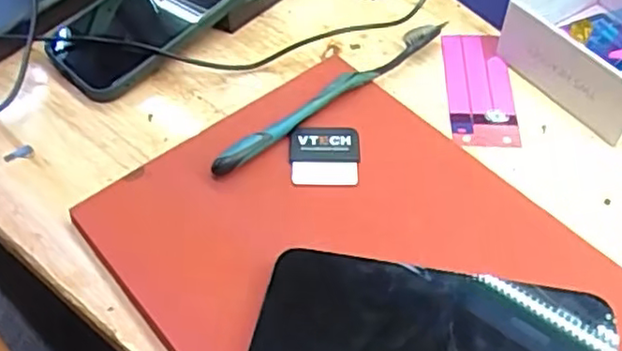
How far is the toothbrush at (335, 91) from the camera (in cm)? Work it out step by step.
Edge pixels: (211, 173), (446, 22)
True size across the line of sight ≈ 17.4 cm
Size in the image = √((446 - 211)² + (173 - 22)²) = 279 px
Focal length ≈ 660 px
Depth = focal length · true size / size in the image = 660 · 17.4 / 279 = 41.2 cm
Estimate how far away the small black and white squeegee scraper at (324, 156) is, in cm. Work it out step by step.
Edge pixels: (289, 157), (360, 157)
True size across the line of sight ≈ 4.1 cm
Size in the image = 360 - 289 = 71 px
Depth = focal length · true size / size in the image = 660 · 4.1 / 71 = 38.1 cm
